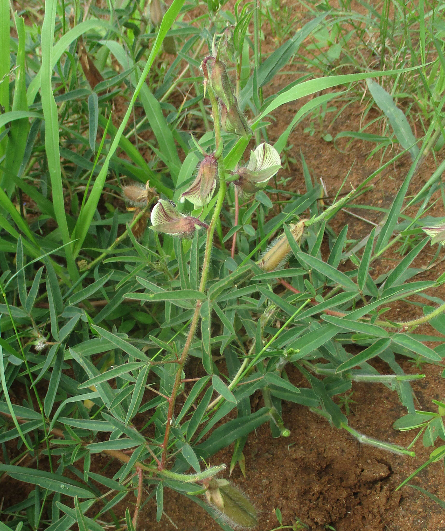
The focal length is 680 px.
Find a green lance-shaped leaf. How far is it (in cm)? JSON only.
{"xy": [328, 271], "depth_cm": 36.3}
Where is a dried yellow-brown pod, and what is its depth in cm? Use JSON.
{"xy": [280, 249], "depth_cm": 39.0}
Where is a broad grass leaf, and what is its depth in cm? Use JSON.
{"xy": [394, 117], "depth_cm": 44.3}
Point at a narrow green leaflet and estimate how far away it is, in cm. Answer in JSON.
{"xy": [232, 432], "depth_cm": 39.4}
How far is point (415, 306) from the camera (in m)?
0.44
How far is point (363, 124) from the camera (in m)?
0.53
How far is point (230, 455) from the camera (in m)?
0.42
